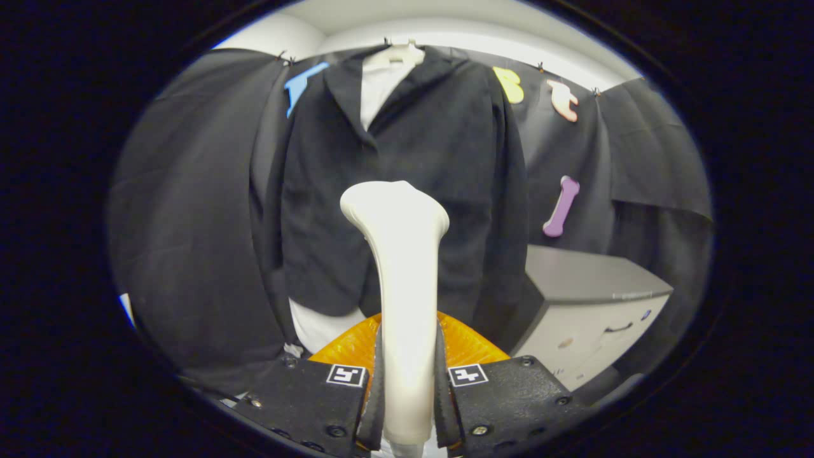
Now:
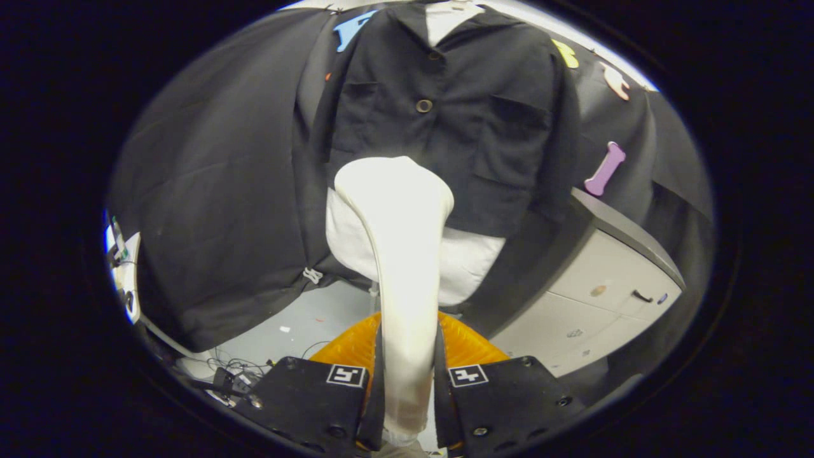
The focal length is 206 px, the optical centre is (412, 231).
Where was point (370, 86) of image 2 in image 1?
[294, 181]
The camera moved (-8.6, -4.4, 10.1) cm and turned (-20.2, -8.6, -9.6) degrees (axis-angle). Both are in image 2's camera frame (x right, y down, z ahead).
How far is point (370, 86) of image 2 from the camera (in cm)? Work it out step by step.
Match in image 1: (294, 181)
Lens distortion: too large to triangulate
Depth ≈ 17.1 cm
